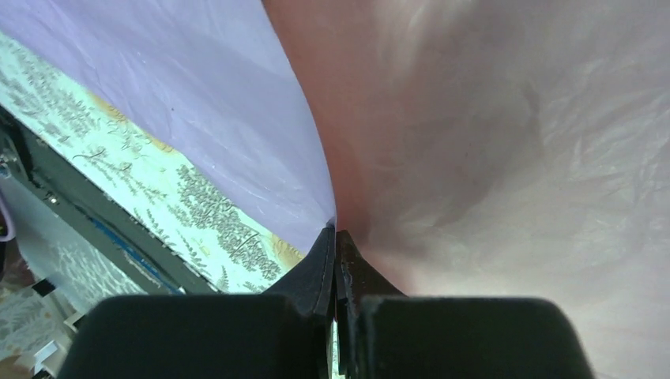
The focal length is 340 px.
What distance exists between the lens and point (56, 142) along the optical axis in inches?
10.54

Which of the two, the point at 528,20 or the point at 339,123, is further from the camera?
the point at 339,123

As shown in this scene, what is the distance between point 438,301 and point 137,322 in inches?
1.13

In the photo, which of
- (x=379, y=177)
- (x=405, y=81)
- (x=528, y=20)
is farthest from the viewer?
(x=379, y=177)

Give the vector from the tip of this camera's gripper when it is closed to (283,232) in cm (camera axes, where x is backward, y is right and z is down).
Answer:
(-3.1, -2.8, 0.2)

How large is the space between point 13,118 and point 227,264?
23.2 centimetres

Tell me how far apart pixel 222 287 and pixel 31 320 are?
2037mm

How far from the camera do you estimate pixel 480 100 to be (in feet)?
0.317

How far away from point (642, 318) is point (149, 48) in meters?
0.218

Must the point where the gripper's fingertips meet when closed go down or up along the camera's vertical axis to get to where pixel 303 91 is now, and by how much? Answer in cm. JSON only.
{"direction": "up", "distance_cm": 5.6}

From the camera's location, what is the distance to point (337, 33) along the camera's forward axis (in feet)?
0.350

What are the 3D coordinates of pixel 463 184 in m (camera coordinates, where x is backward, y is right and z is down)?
(-0.113, 0.042, -0.003)

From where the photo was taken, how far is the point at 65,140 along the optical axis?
0.257 meters

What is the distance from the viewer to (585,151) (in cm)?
9.0

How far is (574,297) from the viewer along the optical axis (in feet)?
0.379

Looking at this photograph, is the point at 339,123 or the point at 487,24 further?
the point at 339,123

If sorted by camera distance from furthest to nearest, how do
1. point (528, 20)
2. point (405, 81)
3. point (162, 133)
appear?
point (162, 133) → point (405, 81) → point (528, 20)

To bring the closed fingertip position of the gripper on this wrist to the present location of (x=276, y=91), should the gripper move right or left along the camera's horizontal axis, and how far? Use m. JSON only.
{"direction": "left", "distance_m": 0.023}

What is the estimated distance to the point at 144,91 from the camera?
0.573ft

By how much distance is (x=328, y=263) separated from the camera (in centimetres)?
10.0

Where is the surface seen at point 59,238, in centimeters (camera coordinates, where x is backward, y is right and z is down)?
(-42.0, -34.6, 5.6)

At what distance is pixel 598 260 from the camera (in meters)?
0.105

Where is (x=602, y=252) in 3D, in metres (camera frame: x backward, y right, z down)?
(-0.103, 0.080, 0.018)

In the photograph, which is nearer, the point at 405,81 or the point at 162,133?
the point at 405,81

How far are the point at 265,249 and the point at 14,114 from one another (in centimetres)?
25.8

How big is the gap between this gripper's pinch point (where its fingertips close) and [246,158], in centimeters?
5.7

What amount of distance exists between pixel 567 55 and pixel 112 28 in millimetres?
186
